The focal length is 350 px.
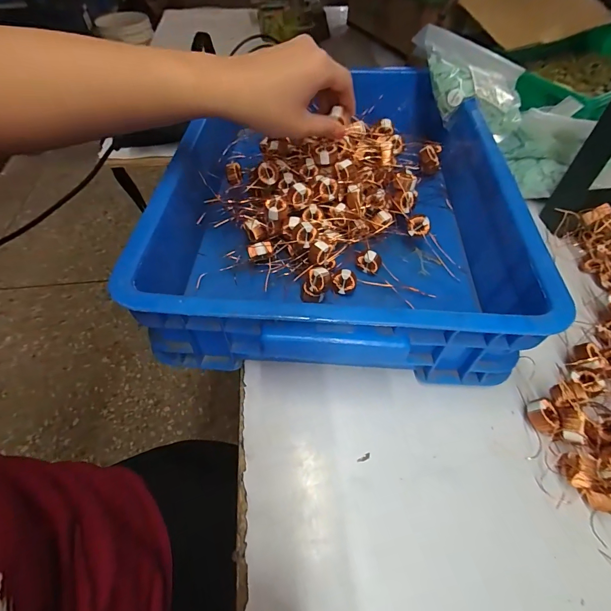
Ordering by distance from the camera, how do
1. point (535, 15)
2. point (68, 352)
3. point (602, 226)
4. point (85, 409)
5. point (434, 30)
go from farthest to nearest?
point (68, 352) → point (85, 409) → point (535, 15) → point (434, 30) → point (602, 226)

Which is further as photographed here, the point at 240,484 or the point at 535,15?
the point at 535,15

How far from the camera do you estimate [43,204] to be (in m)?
1.628

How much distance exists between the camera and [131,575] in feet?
0.948

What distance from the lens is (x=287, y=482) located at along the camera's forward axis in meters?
0.263

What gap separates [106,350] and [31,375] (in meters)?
0.223

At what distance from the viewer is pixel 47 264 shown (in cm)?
138.2

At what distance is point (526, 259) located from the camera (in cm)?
28.1

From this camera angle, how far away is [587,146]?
1.244 ft

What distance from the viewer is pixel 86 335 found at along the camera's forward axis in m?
1.178

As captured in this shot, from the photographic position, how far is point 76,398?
3.427 feet

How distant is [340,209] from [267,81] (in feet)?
0.459

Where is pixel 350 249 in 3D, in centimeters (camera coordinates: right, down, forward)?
(4.9, -6.1, 38.0)

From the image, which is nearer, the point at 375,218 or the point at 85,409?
the point at 375,218

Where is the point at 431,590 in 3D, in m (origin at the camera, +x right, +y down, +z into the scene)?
(0.082, 0.185, 0.227)

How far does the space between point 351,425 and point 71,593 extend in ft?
0.785

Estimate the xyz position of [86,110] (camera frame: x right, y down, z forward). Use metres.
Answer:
(-0.160, -0.143, 0.256)

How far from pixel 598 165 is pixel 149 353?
46.38 inches

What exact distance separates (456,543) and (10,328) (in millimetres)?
1469

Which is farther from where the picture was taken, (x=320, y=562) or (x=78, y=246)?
(x=78, y=246)

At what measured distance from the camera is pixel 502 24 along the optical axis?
638 millimetres

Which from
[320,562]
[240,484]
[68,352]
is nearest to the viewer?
[320,562]

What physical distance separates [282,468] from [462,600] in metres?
0.142
